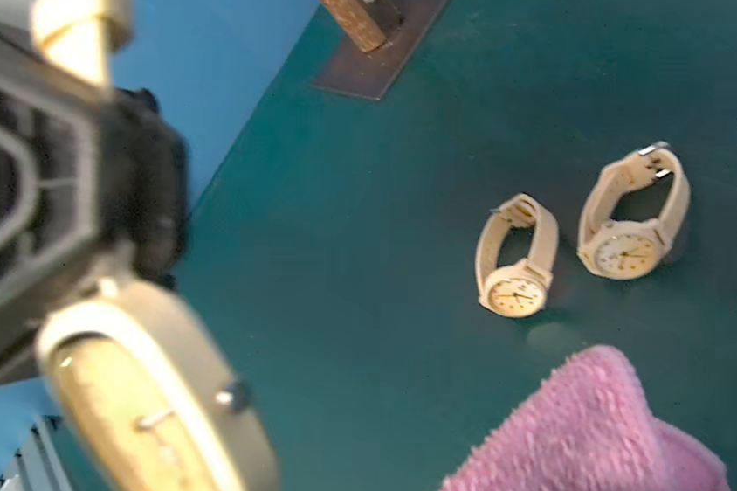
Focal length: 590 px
Can you estimate how wide the white-strapped watch at (621, 250) actually is?
5.0 cm
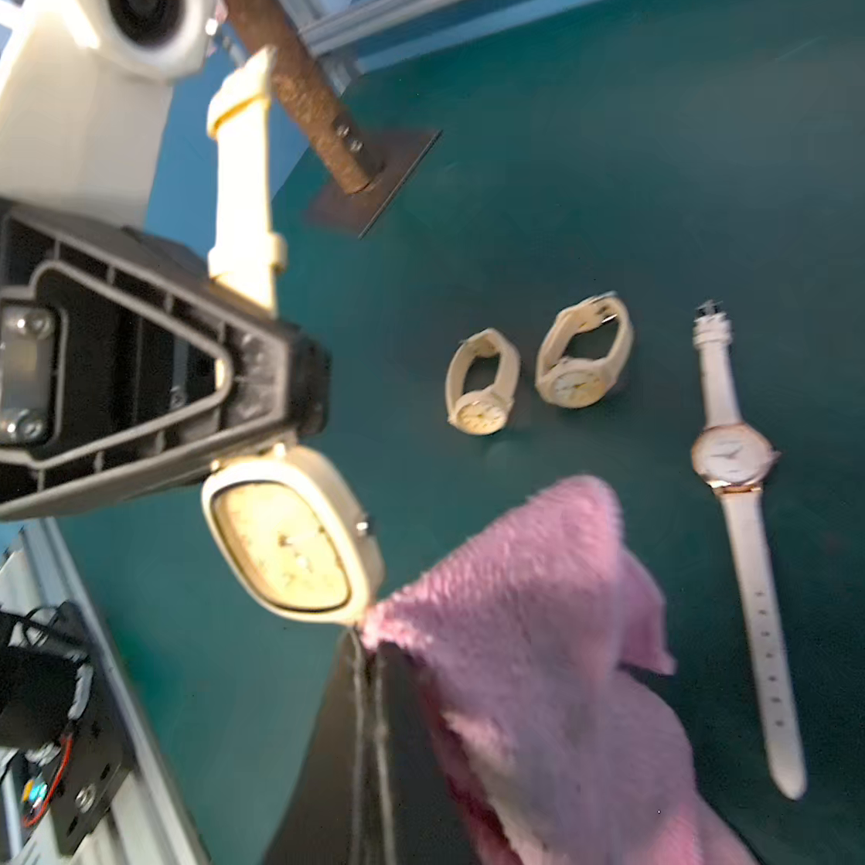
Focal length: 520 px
Can you estimate how wide the watch at (571, 383) actually is?
5.0 cm
